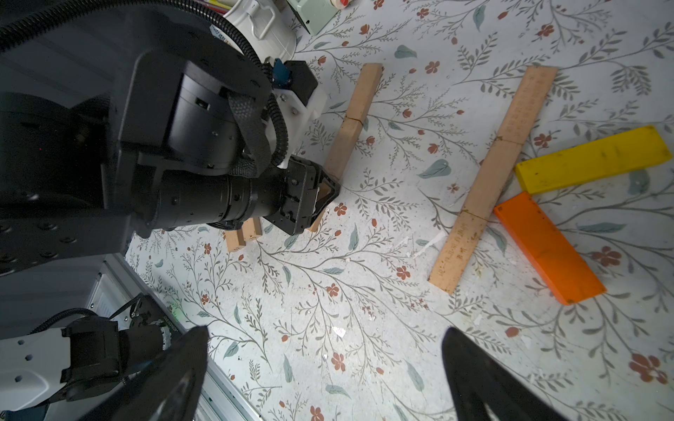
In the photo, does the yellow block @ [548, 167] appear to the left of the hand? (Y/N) N
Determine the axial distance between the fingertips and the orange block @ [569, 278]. 86 millimetres
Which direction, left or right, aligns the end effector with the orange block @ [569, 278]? right
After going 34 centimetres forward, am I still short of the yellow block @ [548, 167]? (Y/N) N
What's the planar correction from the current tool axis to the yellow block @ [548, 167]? right 198 millimetres and up 23 millimetres
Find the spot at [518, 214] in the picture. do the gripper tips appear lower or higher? lower
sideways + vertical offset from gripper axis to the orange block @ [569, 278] right 197 millimetres and down 46 millimetres
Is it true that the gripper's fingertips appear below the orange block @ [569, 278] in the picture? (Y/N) Y
